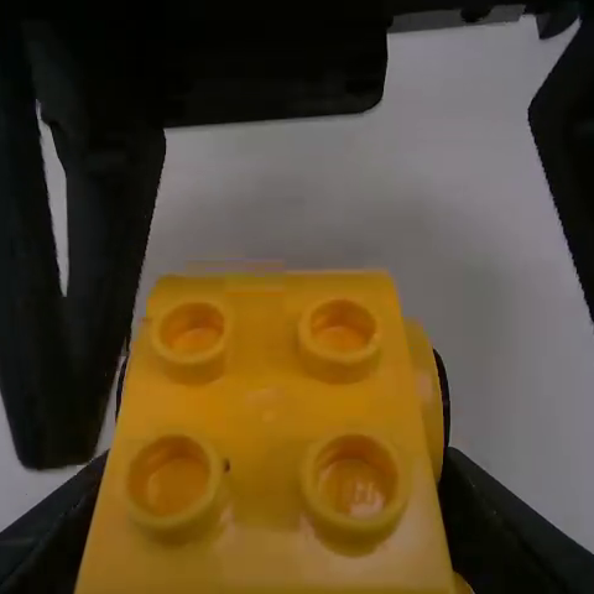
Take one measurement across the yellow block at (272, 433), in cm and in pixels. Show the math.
Real size ≈ 4.2 cm
Opposite edges: (115, 434), (442, 432)
Apparent size = √((442 - 115)² + (434 - 432)²) = 327 px
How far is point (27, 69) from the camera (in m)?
0.060
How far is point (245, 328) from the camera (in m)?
0.061
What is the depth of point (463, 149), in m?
0.184
